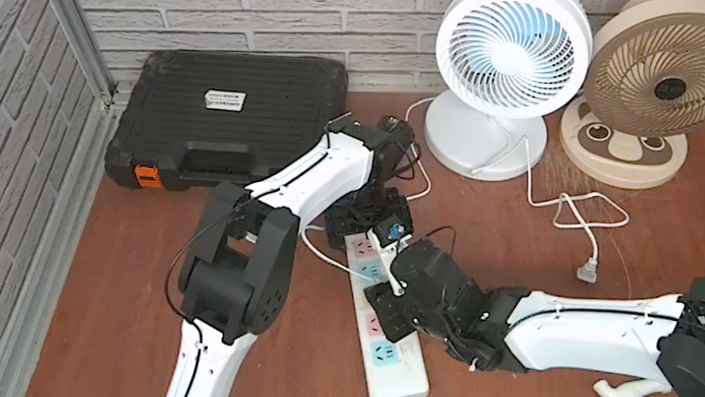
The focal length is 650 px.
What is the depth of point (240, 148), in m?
1.04
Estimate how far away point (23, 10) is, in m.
0.99
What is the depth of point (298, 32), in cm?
117.4
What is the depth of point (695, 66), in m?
0.91
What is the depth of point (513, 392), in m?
0.88
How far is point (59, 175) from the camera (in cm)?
112.3
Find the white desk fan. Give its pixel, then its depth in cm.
(514, 46), 90.4 cm
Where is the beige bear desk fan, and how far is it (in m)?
(665, 69), 0.918 m
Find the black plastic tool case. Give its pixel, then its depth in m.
(190, 120), 1.099 m
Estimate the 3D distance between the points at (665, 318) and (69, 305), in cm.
83.2
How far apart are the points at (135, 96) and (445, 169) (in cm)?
55.2
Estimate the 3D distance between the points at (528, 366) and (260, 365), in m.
0.41
